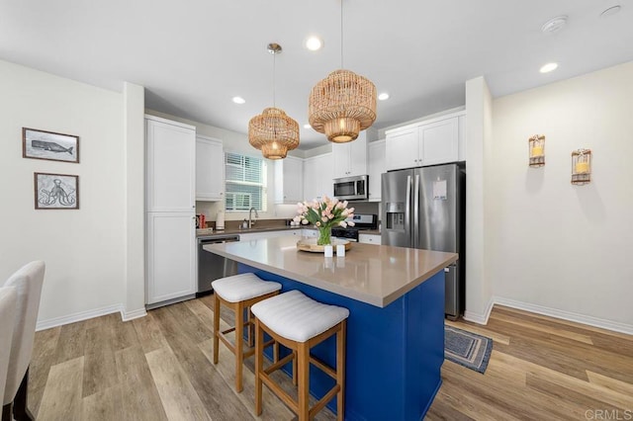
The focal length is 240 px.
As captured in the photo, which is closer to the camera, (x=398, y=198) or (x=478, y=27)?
(x=478, y=27)

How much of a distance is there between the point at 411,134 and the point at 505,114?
1132 millimetres

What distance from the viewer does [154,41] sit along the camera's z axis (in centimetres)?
203

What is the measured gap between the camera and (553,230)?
2.74 meters

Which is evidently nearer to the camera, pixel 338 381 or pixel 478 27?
pixel 338 381

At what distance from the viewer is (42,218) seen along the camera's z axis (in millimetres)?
2471

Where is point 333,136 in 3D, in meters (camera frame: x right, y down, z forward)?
(0.14, -0.58, 1.89)

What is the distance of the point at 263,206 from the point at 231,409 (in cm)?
369

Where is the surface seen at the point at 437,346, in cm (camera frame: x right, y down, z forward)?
(84, 94, 168)

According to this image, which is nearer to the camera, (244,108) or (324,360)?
(324,360)

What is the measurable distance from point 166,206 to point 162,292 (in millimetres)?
1070

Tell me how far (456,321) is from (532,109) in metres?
2.62

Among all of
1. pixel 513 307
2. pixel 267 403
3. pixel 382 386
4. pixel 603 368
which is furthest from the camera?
pixel 513 307

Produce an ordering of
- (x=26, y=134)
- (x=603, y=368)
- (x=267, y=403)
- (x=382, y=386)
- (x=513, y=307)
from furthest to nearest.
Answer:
(x=513, y=307) > (x=26, y=134) > (x=603, y=368) > (x=267, y=403) > (x=382, y=386)

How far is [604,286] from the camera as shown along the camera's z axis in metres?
2.48

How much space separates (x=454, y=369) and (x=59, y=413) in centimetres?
263

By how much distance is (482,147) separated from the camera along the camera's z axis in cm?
258

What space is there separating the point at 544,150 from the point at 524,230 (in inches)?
37.3

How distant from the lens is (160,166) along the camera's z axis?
2.99m

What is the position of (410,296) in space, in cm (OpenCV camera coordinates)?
(48, 44, 123)

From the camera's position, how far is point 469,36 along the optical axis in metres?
1.98

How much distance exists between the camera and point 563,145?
8.75ft

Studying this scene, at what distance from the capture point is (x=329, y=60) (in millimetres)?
2309
